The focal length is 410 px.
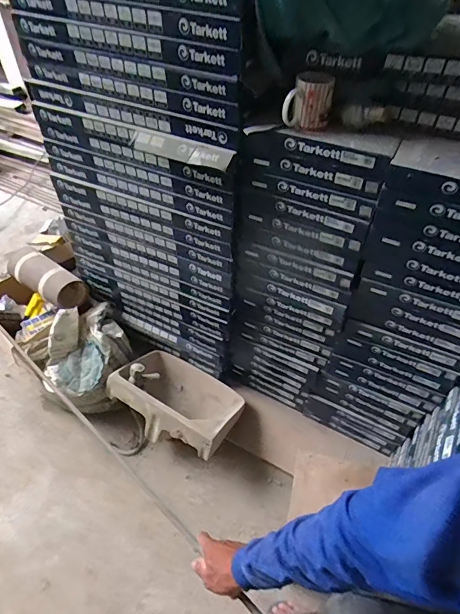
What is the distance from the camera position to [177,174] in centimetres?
105.7

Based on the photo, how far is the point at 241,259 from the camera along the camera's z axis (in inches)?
44.84

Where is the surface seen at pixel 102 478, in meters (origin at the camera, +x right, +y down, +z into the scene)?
(-0.432, 0.580, 1.394)

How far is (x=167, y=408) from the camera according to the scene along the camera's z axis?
1.319 meters

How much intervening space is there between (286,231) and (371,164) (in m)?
0.271

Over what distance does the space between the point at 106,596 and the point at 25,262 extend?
1190 millimetres

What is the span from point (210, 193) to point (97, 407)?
893 mm

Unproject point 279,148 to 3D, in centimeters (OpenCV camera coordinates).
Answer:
(10.9, -34.9, 90.5)

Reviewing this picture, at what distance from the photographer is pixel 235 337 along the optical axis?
1.409 m

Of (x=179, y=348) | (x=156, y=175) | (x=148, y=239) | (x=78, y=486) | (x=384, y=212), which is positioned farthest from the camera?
(x=179, y=348)

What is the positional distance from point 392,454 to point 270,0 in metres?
1.337

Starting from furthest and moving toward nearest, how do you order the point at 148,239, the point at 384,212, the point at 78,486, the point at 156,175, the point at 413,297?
the point at 78,486, the point at 148,239, the point at 156,175, the point at 413,297, the point at 384,212

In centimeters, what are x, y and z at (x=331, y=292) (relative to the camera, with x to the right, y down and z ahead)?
(26.8, -3.8, 108.7)

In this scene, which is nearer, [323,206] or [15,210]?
[323,206]

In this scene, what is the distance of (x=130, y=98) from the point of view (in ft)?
3.262

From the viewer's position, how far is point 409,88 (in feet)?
2.740

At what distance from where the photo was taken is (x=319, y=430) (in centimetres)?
152.2

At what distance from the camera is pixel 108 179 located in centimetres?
118.3

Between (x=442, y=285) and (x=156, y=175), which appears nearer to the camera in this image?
(x=442, y=285)

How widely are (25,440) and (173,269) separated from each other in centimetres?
86.1

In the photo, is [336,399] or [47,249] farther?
[47,249]

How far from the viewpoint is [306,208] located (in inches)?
38.28

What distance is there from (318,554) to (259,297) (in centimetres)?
82.1
